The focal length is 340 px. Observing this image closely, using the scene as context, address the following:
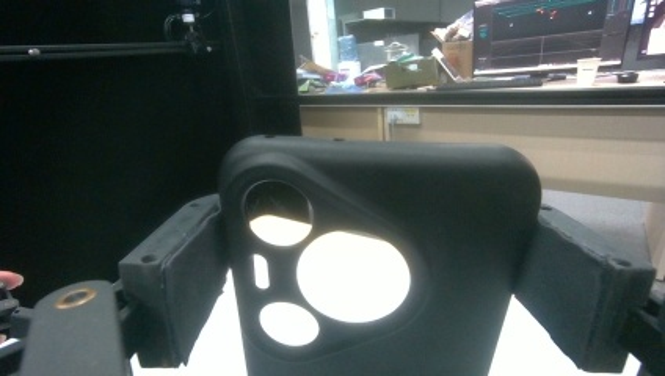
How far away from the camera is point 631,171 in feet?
4.200

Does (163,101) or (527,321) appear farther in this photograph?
(163,101)

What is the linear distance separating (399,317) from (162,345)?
0.179 ft

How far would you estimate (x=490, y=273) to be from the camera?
0.272 ft

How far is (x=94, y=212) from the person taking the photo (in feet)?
3.744

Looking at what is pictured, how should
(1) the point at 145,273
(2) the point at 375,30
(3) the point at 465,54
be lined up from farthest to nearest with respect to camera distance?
(2) the point at 375,30
(3) the point at 465,54
(1) the point at 145,273

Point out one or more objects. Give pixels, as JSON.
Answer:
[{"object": "black phone case", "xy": [380, 265]}]

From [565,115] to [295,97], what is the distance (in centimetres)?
106.2

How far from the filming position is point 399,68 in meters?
1.679

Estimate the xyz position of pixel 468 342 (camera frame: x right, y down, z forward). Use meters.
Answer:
(0.035, 0.040, 0.088)

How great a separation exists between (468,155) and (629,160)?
1.610 m

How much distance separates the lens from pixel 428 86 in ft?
5.418

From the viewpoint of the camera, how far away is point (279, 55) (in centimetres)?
139.2

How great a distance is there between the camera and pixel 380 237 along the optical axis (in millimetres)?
82

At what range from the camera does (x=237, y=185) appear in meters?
0.082

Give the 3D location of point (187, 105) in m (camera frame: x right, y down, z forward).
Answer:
(-0.591, -0.337, 1.386)

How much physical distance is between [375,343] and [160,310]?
5.3 cm

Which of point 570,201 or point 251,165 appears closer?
point 251,165
